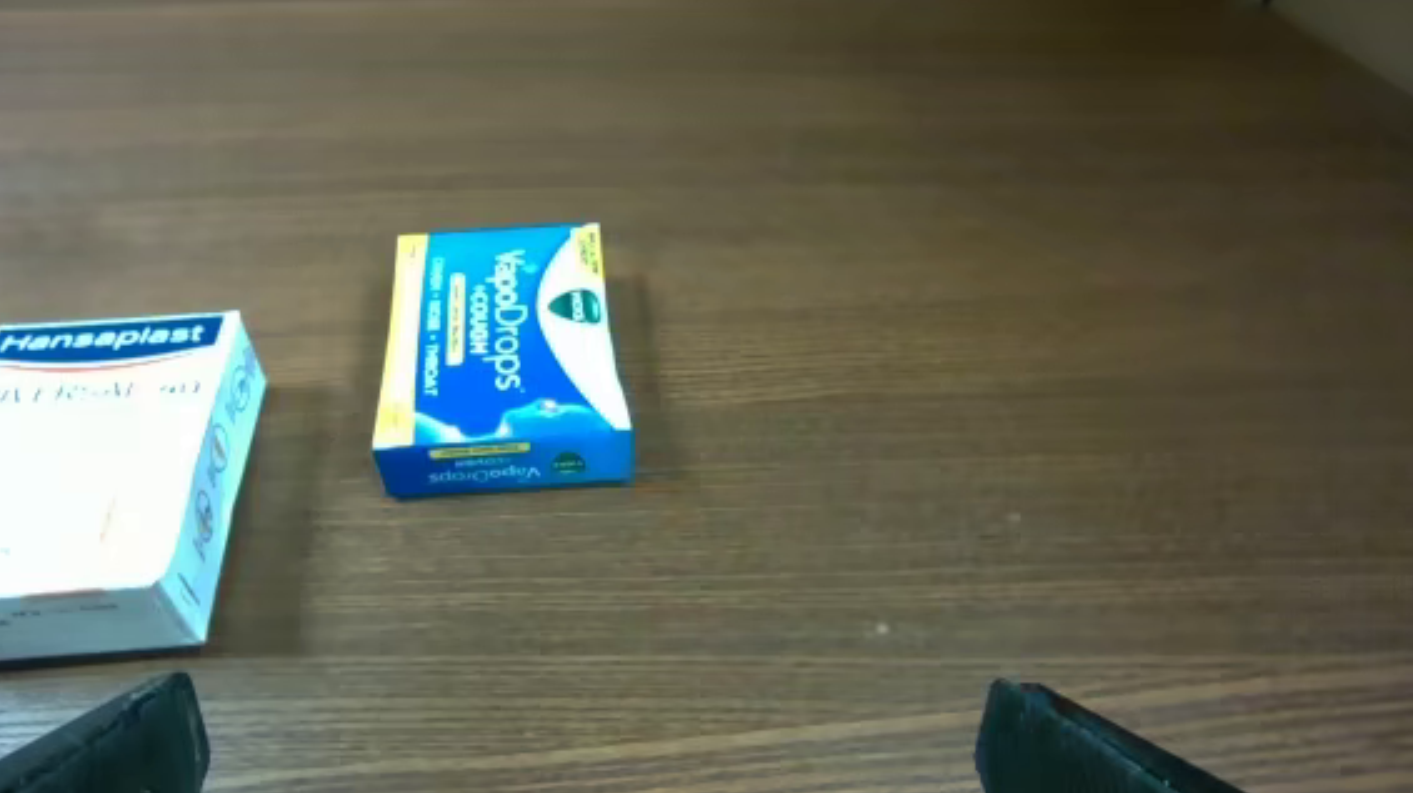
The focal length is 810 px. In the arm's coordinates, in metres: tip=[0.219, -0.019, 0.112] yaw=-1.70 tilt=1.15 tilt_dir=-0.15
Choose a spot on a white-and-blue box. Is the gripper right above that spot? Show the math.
White-and-blue box: at (501, 414)
Going straight down, the gripper lands: below the picture
Gap right in the picture: about -0.033 m
Gap up in the picture: about 0.134 m
Picture right, in the arm's axes = (cos(yaw), sin(yaw)) = (cos(-1.70), sin(-1.70)) = (-0.129, -0.992)
Picture up, in the arm's axes = (-sin(yaw), cos(yaw)) = (0.992, -0.129)
Move = gap right * picture right + gap up * picture up = -0.033 * (-0.129, -0.992) + 0.134 * (0.992, -0.129) = (0.137, 0.015) m
Goal = tip + move = (0.219, -0.019) + (0.137, 0.015) = (0.356, -0.004) m
Length of the move = sqrt(0.137^2 + 0.015^2) = 0.138 m
Lined up (within 0.02 m)? 0.138 >= 0.02, so no
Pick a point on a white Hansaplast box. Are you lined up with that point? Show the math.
White Hansaplast box: at (46, 549)
Going straight down, the gripper lands: below the picture
Gap right in the picture: about -0.143 m
Gap up in the picture: about 0.074 m
Picture right, in the arm's axes = (cos(yaw), sin(yaw)) = (cos(-1.70), sin(-1.70)) = (-0.129, -0.992)
Picture up, in the arm's axes = (-sin(yaw), cos(yaw)) = (0.992, -0.129)
Move = gap right * picture right + gap up * picture up = -0.143 * (-0.129, -0.992) + 0.074 * (0.992, -0.129) = (0.092, 0.132) m
Goal = tip + move = (0.219, -0.019) + (0.092, 0.132) = (0.311, 0.113) m
Length of the move = sqrt(0.092^2 + 0.132^2) = 0.161 m
Lined up (within 0.02 m)? 0.161 >= 0.02, so no
